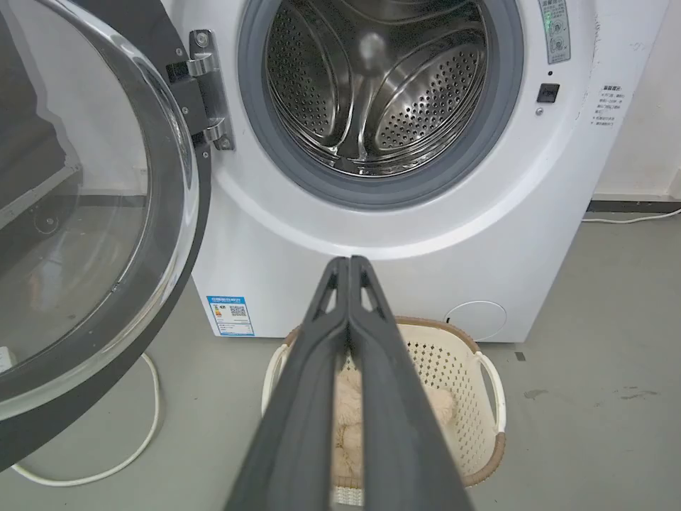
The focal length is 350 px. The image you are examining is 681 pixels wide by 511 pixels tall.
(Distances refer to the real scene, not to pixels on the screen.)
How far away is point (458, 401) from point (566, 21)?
0.527 metres

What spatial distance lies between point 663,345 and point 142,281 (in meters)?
0.936

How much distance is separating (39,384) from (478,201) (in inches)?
20.00

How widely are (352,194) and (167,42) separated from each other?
28.1 cm

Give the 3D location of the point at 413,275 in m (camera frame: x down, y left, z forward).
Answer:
(0.034, -0.119, 0.563)

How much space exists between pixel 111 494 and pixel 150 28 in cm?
62.2

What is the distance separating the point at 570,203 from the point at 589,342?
39.2cm

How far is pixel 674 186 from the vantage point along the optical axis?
3.184 feet

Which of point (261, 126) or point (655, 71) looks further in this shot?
point (655, 71)

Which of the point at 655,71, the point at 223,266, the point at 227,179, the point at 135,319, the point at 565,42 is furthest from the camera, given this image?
the point at 655,71

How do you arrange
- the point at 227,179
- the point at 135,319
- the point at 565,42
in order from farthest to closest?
1. the point at 227,179
2. the point at 565,42
3. the point at 135,319

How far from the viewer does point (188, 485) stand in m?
0.523

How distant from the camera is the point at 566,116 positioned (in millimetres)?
406

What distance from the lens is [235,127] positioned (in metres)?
0.456

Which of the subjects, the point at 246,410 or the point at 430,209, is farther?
the point at 246,410

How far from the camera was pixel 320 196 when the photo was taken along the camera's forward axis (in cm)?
51.2

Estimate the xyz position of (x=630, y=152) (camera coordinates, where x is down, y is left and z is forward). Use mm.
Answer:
(-297, -840, 929)

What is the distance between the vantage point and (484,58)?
398 mm

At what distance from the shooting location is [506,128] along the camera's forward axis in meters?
0.430

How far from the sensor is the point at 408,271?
558 millimetres

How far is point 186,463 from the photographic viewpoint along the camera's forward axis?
1.797 feet

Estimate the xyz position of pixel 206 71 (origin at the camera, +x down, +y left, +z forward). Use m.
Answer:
(-0.214, 0.156, 0.400)
